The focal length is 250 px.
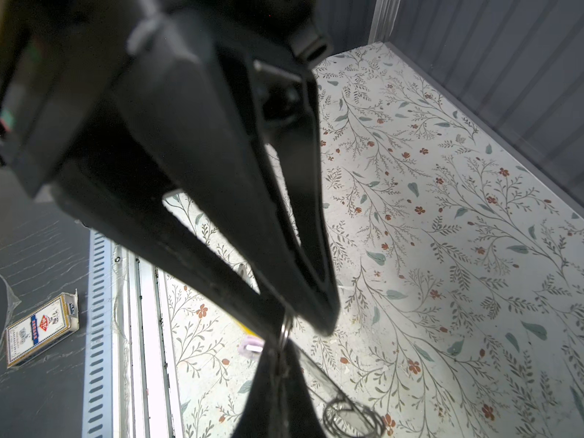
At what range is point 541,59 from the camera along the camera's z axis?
0.461 metres

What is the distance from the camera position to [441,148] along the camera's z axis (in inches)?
20.99

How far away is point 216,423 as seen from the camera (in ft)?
1.057

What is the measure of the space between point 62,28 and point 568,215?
2.172 ft

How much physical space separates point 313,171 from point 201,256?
0.150 feet

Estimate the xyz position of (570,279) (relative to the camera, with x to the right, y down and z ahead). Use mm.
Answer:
(425, 86, 401)

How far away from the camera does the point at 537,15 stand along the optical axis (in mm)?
446

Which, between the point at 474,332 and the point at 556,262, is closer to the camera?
the point at 474,332

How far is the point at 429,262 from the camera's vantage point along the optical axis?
0.418m

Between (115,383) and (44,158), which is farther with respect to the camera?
(115,383)

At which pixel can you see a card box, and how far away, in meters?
[41,333], 0.354 meters

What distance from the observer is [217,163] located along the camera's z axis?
0.048 metres

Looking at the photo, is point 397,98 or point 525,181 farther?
point 397,98

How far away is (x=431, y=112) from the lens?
586 mm

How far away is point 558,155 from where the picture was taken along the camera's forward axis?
489 millimetres

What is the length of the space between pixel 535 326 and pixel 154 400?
1.786 ft

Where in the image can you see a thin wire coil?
[352, 417]

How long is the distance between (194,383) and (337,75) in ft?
2.347

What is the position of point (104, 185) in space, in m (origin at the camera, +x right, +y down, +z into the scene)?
(-0.046, -0.008, 0.058)
